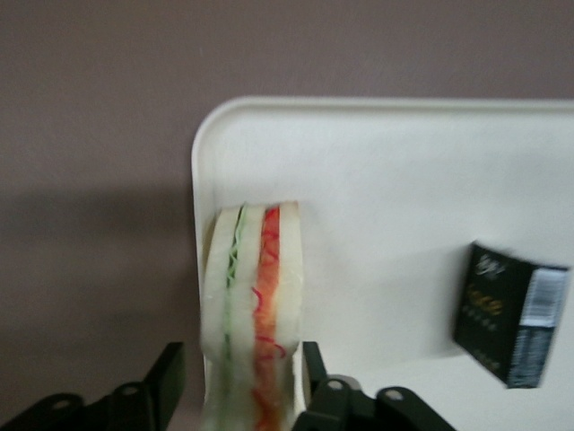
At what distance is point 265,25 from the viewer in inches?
8.00

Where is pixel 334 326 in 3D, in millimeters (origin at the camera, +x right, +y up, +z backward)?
(30, -71, -232)

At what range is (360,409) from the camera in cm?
10.7

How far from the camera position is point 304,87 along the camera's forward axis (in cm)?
21.0

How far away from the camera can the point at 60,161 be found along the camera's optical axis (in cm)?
19.9

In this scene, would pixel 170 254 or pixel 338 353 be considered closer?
pixel 170 254

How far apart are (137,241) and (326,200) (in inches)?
4.65

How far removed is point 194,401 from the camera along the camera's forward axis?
227 millimetres

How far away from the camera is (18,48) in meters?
0.189

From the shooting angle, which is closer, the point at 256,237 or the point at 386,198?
the point at 256,237

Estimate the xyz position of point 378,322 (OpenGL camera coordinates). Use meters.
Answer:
(0.060, -0.070, -0.235)

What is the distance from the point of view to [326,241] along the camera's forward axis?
223mm

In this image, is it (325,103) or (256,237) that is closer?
(256,237)

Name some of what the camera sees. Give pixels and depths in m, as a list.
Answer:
- tray (377, 180): 0.223 m
- sandwich (252, 314): 0.149 m

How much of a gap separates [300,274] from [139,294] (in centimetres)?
11.3

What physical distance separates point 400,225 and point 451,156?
0.056 metres

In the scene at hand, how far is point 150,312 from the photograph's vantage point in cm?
21.6

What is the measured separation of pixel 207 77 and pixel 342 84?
0.265 feet
